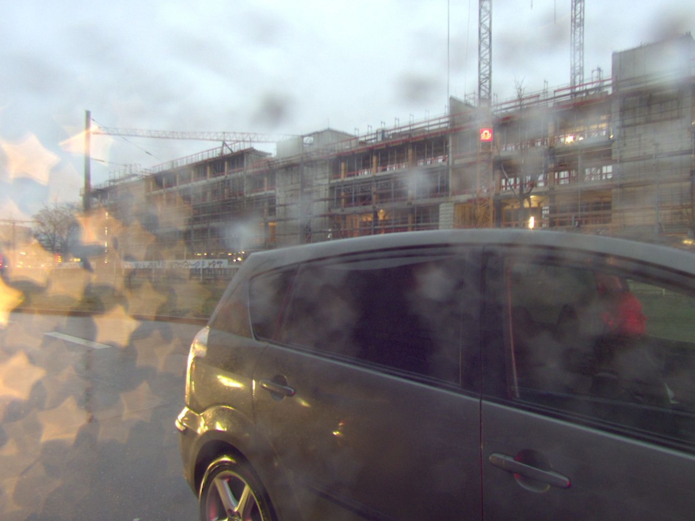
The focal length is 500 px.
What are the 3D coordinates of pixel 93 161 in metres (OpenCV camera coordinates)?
(-13.84, -5.27, 28.00)

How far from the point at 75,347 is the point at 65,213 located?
2531 centimetres

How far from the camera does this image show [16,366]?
24.9 ft

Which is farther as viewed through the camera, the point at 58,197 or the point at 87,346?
the point at 58,197

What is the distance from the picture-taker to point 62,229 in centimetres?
3108

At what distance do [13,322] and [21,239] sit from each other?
29678 mm

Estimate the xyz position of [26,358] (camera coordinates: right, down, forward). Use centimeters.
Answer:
(-512, 152, 827)

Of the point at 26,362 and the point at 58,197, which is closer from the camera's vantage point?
the point at 26,362

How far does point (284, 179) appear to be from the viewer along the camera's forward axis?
2847 inches

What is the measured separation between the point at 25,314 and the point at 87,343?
301 inches

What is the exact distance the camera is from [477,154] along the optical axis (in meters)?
46.7

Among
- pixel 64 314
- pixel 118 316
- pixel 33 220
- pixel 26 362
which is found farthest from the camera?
pixel 33 220

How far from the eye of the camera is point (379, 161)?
197 feet

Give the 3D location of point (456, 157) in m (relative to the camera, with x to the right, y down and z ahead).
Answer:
(11.56, -10.59, 52.62)

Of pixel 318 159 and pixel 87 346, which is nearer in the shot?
pixel 87 346

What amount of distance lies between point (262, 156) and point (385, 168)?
28.4 metres

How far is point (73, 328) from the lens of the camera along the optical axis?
12.1m

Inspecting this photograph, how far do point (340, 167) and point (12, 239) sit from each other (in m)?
39.4

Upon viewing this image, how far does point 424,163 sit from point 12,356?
5055cm

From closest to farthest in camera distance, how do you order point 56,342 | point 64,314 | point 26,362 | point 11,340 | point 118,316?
point 26,362, point 56,342, point 11,340, point 118,316, point 64,314

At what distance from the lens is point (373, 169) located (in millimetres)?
60575

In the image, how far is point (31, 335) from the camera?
11.0m

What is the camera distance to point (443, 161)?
176 ft
